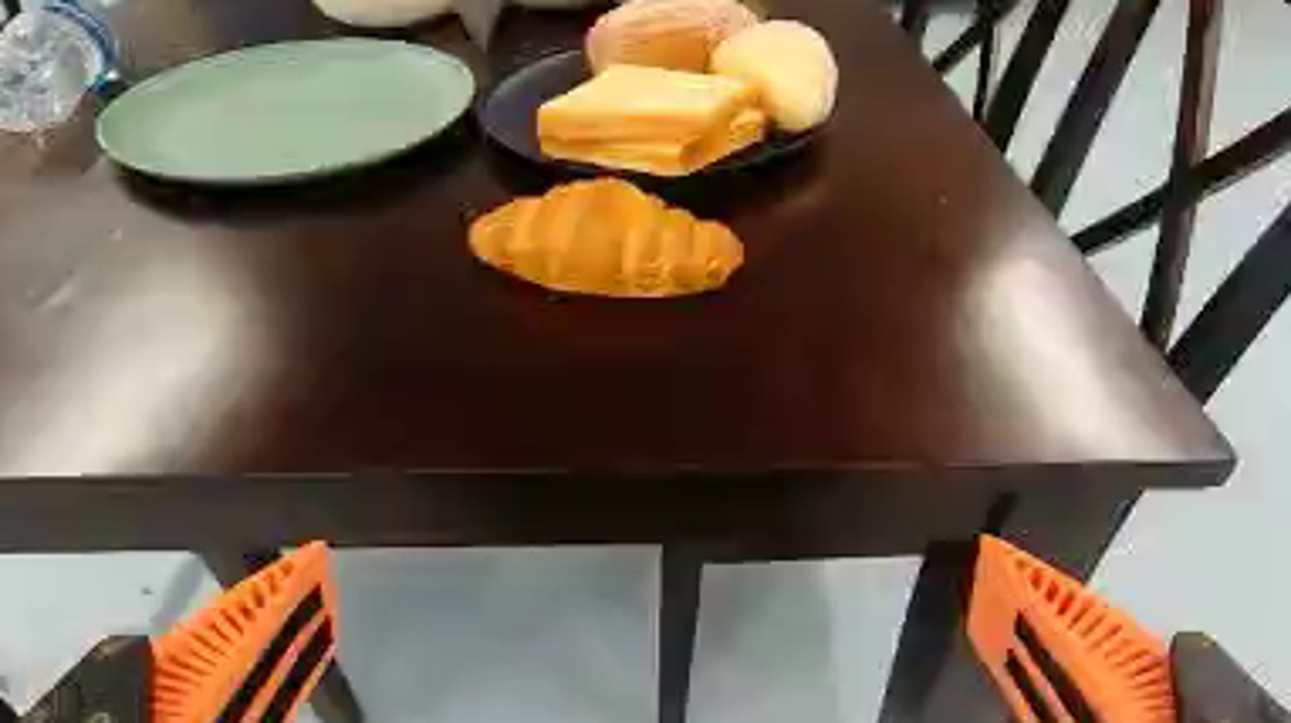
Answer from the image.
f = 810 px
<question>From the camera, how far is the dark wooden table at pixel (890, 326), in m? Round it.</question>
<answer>Around 0.39 meters.</answer>
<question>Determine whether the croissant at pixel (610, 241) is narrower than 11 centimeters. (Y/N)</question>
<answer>Y.</answer>
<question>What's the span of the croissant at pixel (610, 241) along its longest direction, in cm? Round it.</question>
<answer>Around 14 centimeters long.</answer>
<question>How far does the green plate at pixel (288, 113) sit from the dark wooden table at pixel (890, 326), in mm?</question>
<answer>About 451 millimeters apart.</answer>
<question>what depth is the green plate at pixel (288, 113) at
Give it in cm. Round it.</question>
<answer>Its depth is about 58 centimeters.</answer>
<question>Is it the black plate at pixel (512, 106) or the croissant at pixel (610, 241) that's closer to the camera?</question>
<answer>The croissant sits closer.</answer>
